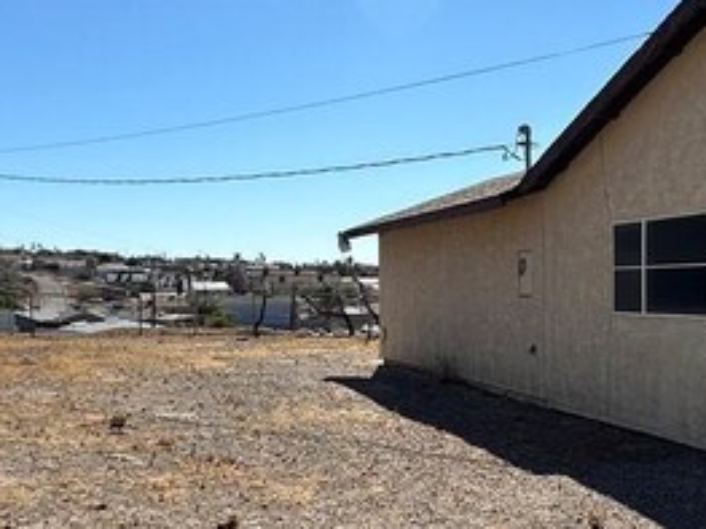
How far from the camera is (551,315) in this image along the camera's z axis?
45.1 feet

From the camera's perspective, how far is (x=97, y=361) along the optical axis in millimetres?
20517

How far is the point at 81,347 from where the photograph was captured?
24.0 m

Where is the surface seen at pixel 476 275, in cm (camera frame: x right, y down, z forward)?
(191, 17, 1657)

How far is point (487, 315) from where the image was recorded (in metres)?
16.1

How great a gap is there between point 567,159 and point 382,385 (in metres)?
5.23

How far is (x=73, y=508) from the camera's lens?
7538mm

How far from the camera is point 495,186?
1905cm

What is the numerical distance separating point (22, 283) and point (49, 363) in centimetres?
2789

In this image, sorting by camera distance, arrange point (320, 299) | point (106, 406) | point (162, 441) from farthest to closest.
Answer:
point (320, 299), point (106, 406), point (162, 441)

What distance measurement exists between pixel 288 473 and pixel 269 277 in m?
47.8

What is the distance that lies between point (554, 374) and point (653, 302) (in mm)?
2696

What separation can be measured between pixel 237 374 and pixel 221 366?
1.65m

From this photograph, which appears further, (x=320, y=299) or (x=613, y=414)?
(x=320, y=299)

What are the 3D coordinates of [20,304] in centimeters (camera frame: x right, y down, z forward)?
(-1165, 142, 3813)

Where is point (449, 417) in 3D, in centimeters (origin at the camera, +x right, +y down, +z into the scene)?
(117, 184, 1291)

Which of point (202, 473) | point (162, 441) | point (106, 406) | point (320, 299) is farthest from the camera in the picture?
point (320, 299)

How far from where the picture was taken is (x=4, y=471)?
352 inches

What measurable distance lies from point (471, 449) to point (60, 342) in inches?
690

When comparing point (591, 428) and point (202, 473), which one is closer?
point (202, 473)

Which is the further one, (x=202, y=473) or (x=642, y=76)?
(x=642, y=76)

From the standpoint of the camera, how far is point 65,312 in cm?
3733

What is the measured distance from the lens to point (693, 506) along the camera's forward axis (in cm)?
788
